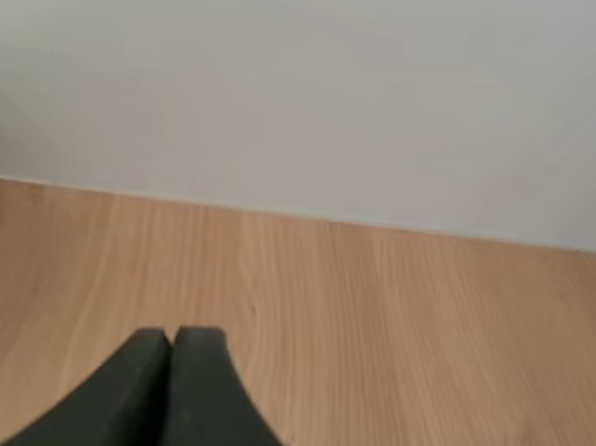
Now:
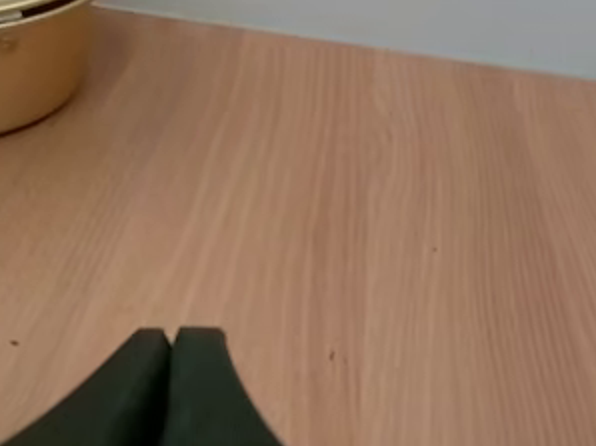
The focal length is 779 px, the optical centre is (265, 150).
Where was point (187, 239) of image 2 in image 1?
hidden
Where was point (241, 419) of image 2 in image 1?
on the gripper
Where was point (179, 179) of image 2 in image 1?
[38, 374]
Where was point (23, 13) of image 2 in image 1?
out of view
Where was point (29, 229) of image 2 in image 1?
out of view
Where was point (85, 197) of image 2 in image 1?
out of view
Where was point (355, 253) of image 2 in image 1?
out of view
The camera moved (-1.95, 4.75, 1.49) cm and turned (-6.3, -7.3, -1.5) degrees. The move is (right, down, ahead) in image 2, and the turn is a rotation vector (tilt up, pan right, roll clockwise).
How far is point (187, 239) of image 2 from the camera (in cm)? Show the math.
Same point in image 1: hidden, so can't triangulate
Estimated depth ≈ 32.5 cm
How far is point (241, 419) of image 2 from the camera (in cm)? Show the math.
Same point in image 1: it moves with the camera, so can't triangulate
Estimated depth ≈ 8.8 cm
